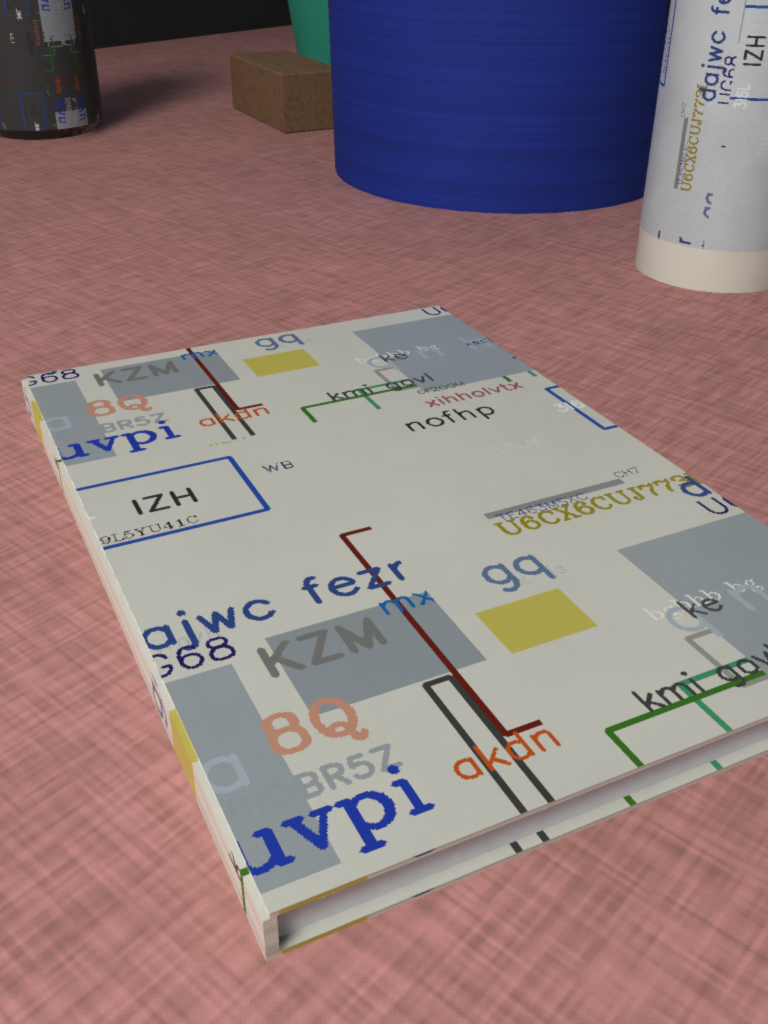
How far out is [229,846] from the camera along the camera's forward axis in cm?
14.5

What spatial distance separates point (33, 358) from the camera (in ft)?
1.023

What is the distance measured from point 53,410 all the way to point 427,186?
24.8 centimetres

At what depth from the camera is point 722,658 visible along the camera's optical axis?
0.588ft

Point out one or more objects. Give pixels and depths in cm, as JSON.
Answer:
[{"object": "box", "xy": [283, 90], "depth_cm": 57.2}]

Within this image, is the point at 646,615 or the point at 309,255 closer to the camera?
the point at 646,615

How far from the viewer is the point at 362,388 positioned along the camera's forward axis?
273mm

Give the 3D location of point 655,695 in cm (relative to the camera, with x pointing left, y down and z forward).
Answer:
(-4.5, 3.1, 17.1)

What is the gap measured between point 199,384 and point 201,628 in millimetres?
106

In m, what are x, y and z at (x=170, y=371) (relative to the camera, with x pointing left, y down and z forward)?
(0.059, -0.039, 0.281)

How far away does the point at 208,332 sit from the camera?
0.330 m

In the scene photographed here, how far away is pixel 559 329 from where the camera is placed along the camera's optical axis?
0.335 m

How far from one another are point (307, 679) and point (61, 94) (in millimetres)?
486

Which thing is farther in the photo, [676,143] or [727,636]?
[676,143]

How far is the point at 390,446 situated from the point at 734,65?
188mm

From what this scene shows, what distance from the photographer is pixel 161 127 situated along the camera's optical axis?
0.597 metres

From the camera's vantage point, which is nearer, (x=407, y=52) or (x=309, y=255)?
(x=309, y=255)

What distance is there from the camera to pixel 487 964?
0.457 ft
